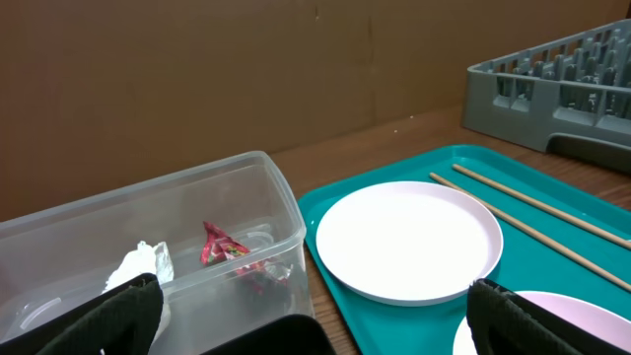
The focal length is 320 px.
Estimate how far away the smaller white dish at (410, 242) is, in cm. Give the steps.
Real size ~ 18.0 cm
Edges: (316, 244), (502, 244)
Size in pixels = 502 - 316 = 186 px
Depth = focal length * real size / size in pixels = 320 * 18.0 / 186 = 31.0 cm
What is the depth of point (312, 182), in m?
0.504
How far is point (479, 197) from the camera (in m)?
0.394
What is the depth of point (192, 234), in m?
0.387
